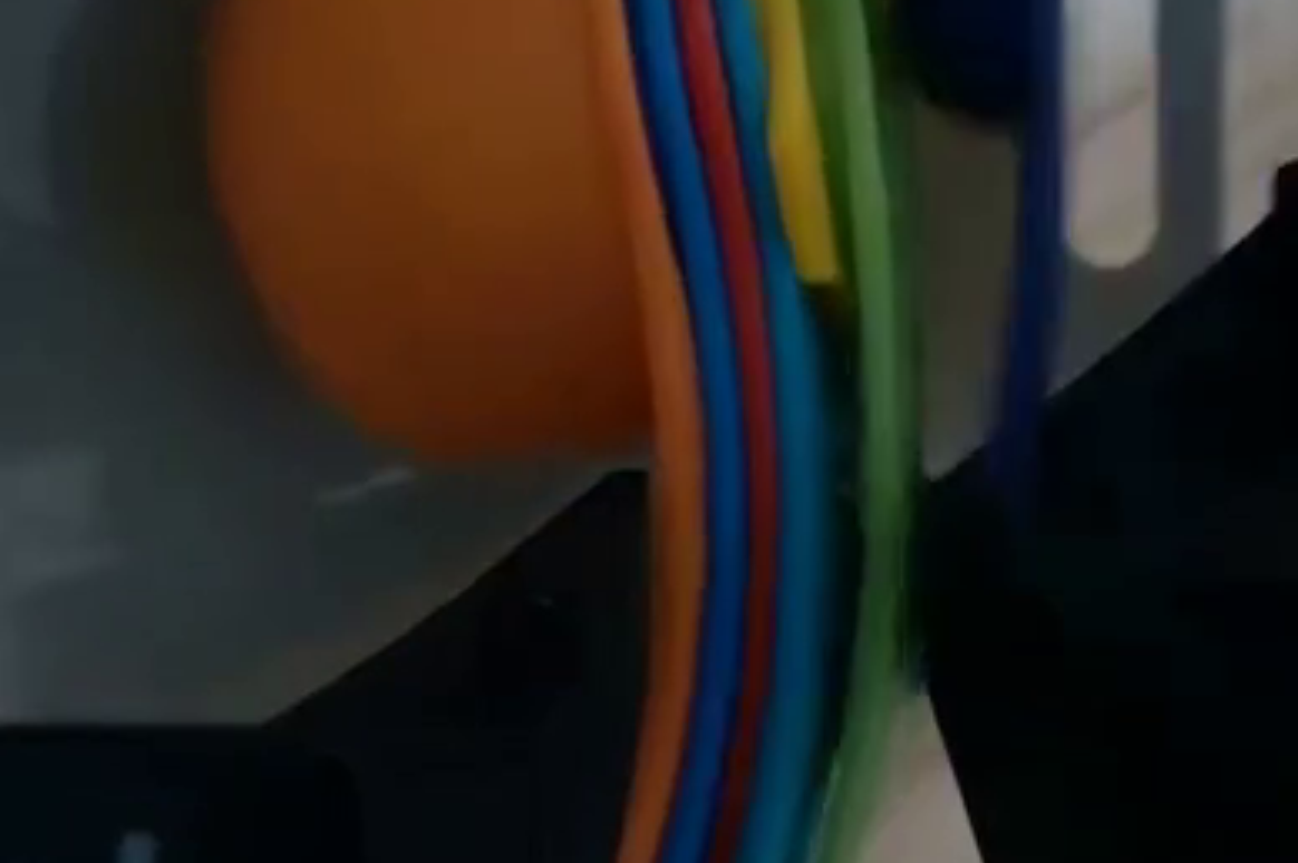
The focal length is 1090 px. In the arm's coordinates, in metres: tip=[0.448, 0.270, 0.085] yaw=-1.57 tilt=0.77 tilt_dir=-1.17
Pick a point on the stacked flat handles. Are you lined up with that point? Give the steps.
Stacked flat handles: at (774, 617)
Where the gripper would land if lowered vertically: (796, 533)
Error right in the image ≈ -0.011 m
Error up in the image ≈ -0.004 m
Image right, in the arm's axes = (cos(yaw), sin(yaw)) = (cos(-1.57), sin(-1.57)) = (0.001, -1.000)
Image up, in the arm's axes = (-sin(yaw), cos(yaw)) = (1.000, 0.001)
Move = error right × image right + error up × image up = -0.011 × (0.001, -1.000) + (-0.004) × (1.000, 0.001) = (-0.004, 0.011) m
Goal = tip + move = (0.448, 0.270) + (-0.004, 0.011) = (0.444, 0.281) m
Distance to move = √((-0.004)² + 0.011²) = 0.012 m
Lined up (within 0.02 m)? 0.012 < 0.02, so yes
